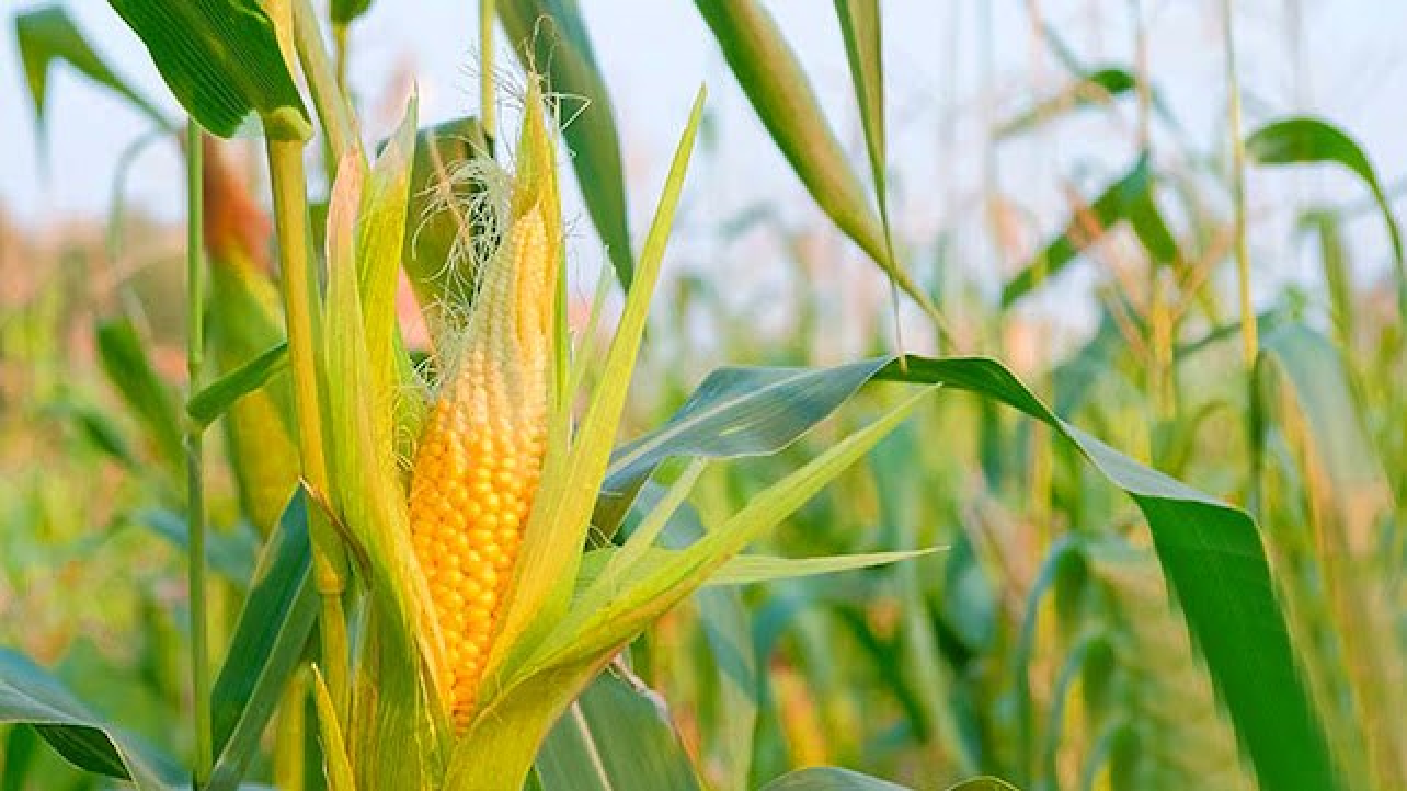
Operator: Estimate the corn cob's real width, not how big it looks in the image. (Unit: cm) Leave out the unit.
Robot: 3.8
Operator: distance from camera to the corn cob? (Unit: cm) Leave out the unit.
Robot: 93.6
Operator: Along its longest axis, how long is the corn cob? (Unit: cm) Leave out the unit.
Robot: 20.0
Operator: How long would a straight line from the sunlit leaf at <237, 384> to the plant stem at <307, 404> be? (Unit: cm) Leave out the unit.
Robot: 16.8
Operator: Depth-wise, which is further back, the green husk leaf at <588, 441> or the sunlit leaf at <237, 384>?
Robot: sunlit leaf
